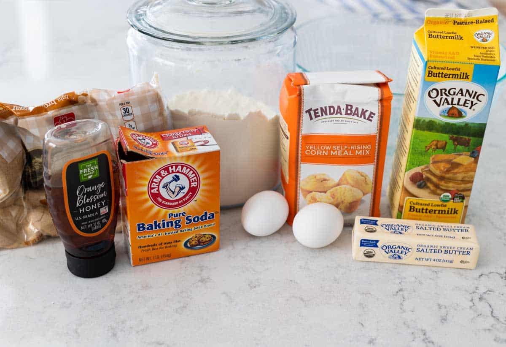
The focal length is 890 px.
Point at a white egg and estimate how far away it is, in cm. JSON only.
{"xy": [318, 225], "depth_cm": 89.4}
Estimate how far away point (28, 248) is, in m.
0.915
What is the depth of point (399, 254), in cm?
89.6
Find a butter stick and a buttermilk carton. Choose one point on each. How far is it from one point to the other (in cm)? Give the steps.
Butter stick: pixel (414, 242), depth: about 88.8 cm
Buttermilk carton: pixel (445, 114), depth: about 88.4 cm
Offset in the image plane: about 13.0 cm
Depth offset = 88.8 - 88.4 = 0.4 cm
Total distance = sqrt(offset in the image plane^2 + depth offset^2) = sqrt(13.0^2 + 0.4^2) = 13.0 cm
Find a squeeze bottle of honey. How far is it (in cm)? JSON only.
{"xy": [82, 192], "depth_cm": 82.5}
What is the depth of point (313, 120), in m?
0.899
